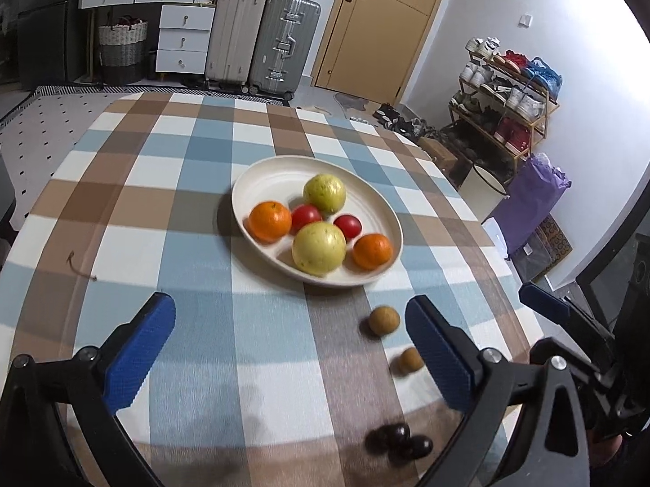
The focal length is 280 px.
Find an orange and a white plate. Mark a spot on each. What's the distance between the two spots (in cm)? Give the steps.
Orange: pixel (269, 222), depth ≈ 25.5 cm
White plate: pixel (281, 177), depth ≈ 34.8 cm
Gap across the image ≈ 5.5 cm
Depth gap = 34.8 − 25.5 = 9.3 cm
Distance = √(gap across the image² + depth gap²) = √(5.5² + 9.3²) = 10.8 cm
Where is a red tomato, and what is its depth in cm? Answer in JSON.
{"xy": [348, 224], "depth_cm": 28.8}
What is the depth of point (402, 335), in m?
0.23
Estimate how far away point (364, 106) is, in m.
2.19
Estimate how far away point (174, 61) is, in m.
1.50
